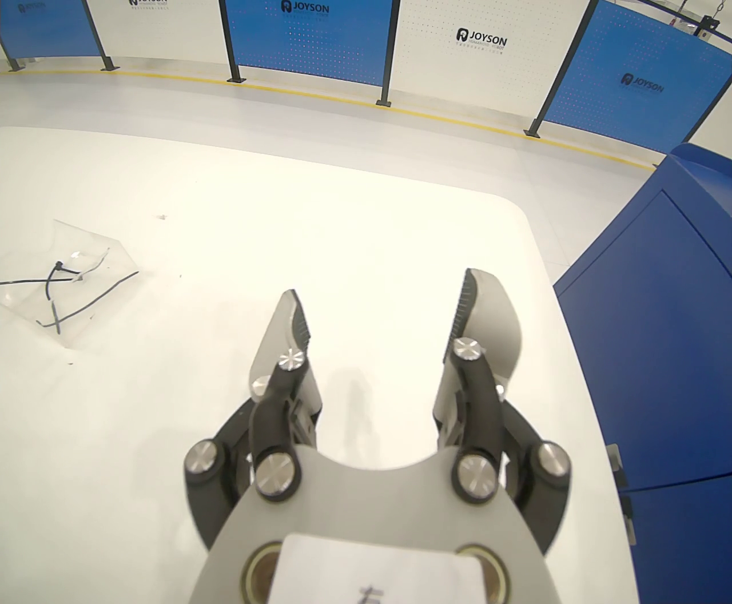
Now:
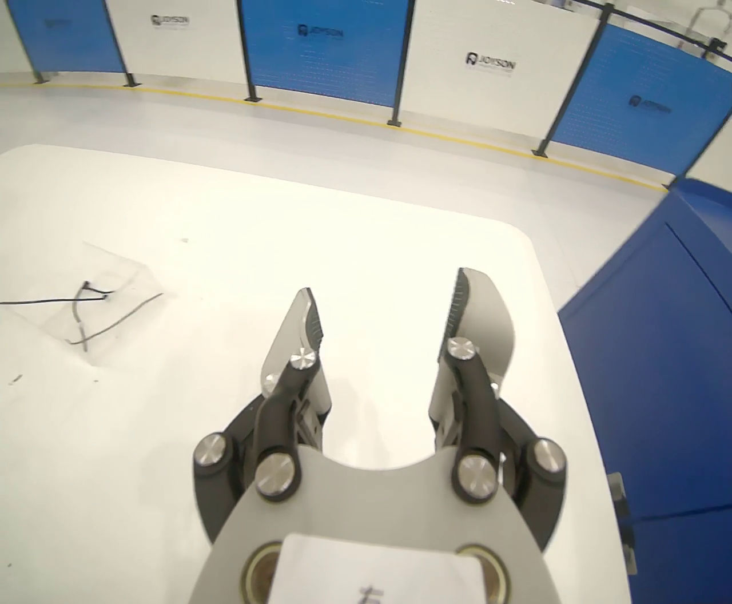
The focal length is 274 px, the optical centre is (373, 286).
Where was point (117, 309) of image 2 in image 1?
[91, 289]
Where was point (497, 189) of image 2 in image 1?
[489, 169]
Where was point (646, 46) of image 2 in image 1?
[638, 22]
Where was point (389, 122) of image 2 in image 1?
[378, 102]
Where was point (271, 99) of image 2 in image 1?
[255, 80]
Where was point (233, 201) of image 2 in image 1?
[213, 175]
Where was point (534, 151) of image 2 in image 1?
[526, 131]
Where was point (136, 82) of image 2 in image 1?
[114, 66]
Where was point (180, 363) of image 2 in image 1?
[158, 343]
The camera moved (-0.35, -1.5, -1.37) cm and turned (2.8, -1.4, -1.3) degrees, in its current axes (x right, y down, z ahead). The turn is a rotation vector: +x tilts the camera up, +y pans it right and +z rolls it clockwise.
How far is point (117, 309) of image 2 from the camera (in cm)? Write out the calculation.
Same point in image 1: (91, 289)
Lens distortion: too large to triangulate
Estimated depth ~ 26.0 cm
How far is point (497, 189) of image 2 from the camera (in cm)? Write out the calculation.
Same point in image 1: (489, 169)
Lens distortion: small
With the camera's turn undone = (489, 169) rotated by (-2.8, 1.4, 1.3) degrees = (497, 186)
Disparity in y = 186 - 189 = -3 px, too small to triangulate
Estimated depth ~ 202.9 cm
